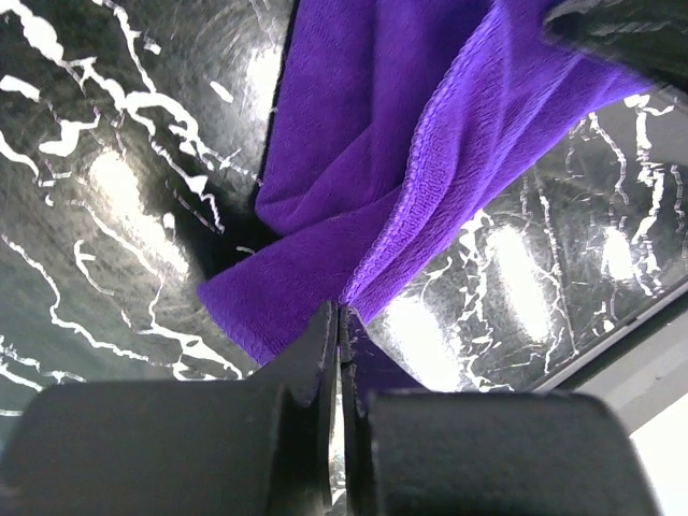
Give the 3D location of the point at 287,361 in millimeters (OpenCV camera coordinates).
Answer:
(-13, 22, 91)

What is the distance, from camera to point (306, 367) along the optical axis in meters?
0.09

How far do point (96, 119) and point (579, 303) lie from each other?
0.32 metres

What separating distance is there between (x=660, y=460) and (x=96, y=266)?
0.58 metres

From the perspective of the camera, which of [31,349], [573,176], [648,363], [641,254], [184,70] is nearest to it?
[184,70]

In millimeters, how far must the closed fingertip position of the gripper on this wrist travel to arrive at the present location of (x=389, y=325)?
108

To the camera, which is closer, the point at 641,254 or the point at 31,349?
the point at 31,349

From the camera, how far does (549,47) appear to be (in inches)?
6.64

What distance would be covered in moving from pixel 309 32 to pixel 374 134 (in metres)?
0.05

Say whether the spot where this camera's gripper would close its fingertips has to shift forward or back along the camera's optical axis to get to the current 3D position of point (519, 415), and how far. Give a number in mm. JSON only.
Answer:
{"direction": "back", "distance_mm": 116}

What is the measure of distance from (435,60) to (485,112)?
28 millimetres

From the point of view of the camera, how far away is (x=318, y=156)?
0.18 m

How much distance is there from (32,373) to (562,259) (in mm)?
308

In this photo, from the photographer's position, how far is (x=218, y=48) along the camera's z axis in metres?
0.16

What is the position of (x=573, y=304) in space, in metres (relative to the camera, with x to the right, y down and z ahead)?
(0.166, 0.031, 0.304)

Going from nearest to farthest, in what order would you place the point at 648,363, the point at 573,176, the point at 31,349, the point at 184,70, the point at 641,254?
the point at 184,70 → the point at 31,349 → the point at 573,176 → the point at 641,254 → the point at 648,363

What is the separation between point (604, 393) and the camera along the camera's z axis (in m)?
0.37

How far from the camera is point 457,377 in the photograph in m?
0.29

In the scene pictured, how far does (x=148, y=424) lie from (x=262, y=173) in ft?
0.55

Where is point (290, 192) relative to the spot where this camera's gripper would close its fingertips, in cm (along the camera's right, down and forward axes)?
(-2.2, -4.9, 3.3)

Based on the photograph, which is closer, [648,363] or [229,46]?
[229,46]

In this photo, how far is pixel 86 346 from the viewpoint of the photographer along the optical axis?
0.636 feet

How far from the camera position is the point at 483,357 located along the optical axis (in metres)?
0.29

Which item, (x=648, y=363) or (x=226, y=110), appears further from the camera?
(x=648, y=363)

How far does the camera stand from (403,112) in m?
0.17

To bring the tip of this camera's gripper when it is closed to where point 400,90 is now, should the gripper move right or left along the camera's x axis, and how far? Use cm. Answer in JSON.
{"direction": "right", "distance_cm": 2.4}

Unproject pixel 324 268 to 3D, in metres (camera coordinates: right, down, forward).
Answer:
(-0.009, 0.003, 0.171)
